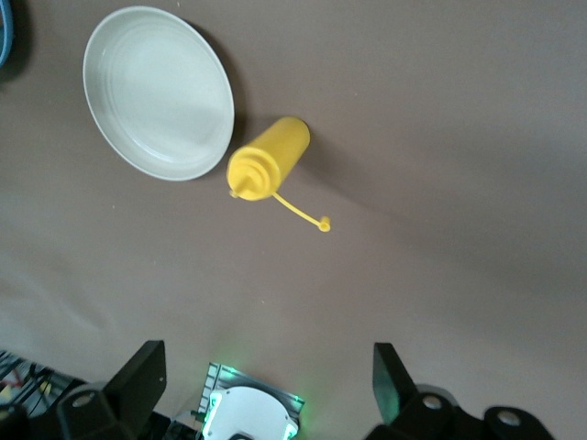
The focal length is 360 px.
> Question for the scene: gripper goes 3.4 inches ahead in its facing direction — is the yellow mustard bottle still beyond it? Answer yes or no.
Yes.
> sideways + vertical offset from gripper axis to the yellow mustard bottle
Left by 0.6 inches, then up by 3.6 inches.
